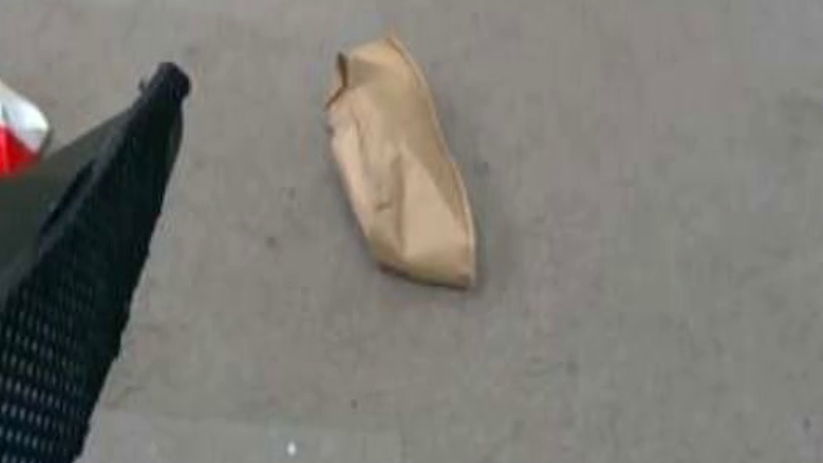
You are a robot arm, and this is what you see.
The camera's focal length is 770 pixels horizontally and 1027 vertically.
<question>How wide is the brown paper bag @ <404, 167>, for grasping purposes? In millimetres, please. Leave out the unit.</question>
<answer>81</answer>
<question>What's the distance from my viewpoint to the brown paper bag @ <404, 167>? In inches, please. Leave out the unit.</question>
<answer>21.8</answer>
